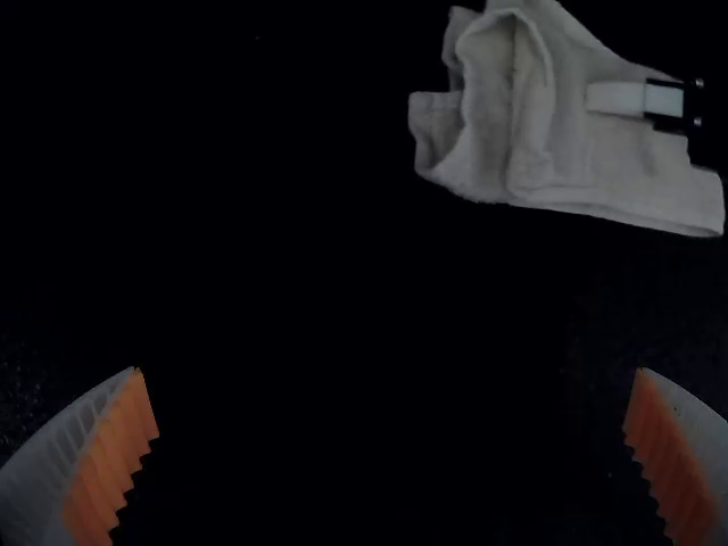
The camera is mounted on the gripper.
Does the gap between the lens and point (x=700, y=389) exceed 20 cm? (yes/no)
yes
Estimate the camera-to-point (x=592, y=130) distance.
about 32.5 cm
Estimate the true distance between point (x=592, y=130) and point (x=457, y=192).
about 8.5 cm
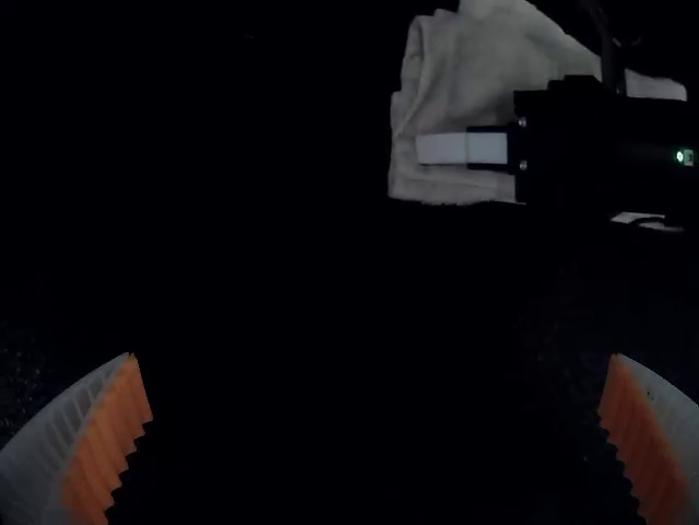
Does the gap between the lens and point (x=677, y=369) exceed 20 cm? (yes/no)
yes
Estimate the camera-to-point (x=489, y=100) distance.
about 32.8 cm
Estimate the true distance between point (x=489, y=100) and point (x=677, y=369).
about 24.9 cm
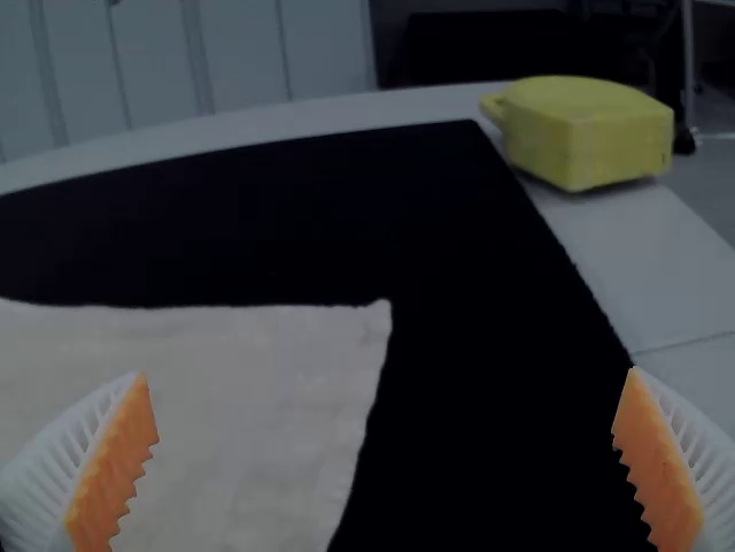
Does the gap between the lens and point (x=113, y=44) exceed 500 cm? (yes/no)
no
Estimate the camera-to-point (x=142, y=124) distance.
about 335.4 cm
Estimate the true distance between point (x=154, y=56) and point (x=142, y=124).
about 42.1 cm
